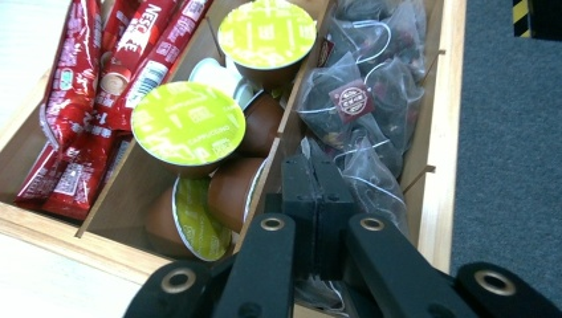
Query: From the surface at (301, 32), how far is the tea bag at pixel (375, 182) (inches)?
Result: 3.5 inches
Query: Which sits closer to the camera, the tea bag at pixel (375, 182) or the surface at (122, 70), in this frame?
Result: the tea bag at pixel (375, 182)
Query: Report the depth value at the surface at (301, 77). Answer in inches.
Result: 6.0 inches
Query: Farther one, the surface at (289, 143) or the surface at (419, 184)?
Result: the surface at (289, 143)
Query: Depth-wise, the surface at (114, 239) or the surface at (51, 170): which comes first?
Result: the surface at (114, 239)
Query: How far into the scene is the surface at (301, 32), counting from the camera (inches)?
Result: 6.1 inches
